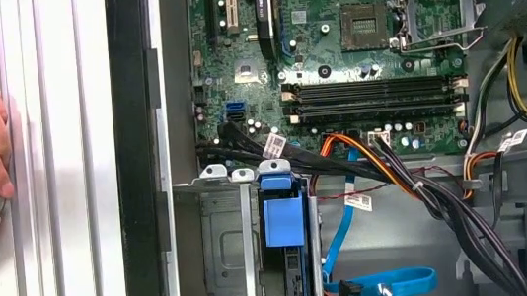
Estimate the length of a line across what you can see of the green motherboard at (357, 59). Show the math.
Real span ~ 24.4 cm
Endpoints: (191, 59), (464, 59)
Span in the image = 464 - 191 = 273 px
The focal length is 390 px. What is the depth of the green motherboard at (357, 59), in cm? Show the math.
Distance = focal length * real span / span in the image = 390 * 24.4 / 273 = 34.9 cm
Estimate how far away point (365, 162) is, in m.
0.310
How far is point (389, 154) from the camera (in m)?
0.307
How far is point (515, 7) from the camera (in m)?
0.280
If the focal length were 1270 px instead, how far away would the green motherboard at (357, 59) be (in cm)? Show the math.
Distance = focal length * real span / span in the image = 1270 * 24.4 / 273 = 113.5 cm
